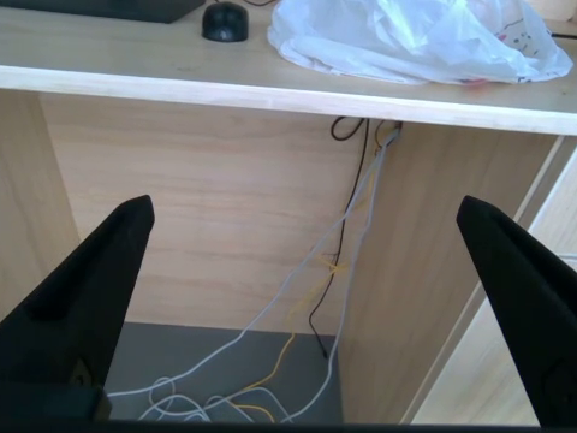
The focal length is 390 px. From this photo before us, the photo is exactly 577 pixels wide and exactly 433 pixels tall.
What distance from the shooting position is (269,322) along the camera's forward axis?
3.834 ft

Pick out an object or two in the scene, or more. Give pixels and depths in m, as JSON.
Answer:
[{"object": "bag", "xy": [412, 35], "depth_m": 0.291}]

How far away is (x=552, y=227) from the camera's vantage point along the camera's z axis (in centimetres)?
39.6

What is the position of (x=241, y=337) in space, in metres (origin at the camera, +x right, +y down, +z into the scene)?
(-0.143, 0.361, 1.151)

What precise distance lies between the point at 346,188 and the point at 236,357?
58.8 centimetres

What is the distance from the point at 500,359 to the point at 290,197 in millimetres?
535

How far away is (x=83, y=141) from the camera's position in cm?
83.2

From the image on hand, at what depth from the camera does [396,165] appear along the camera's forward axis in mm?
756

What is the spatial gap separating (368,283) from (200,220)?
0.43m

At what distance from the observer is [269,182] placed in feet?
2.93

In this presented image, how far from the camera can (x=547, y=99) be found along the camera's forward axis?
0.34m

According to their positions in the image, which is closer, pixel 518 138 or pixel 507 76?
pixel 507 76

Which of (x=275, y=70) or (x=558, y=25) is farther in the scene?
(x=558, y=25)

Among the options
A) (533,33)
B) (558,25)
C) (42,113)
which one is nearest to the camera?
(533,33)

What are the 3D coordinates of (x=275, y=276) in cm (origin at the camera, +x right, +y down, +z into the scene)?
(-3.7, 16.4, 105.8)

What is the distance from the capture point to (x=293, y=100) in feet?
1.02

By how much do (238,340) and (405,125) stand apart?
2.522 feet

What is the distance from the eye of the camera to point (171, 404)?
39.58 inches
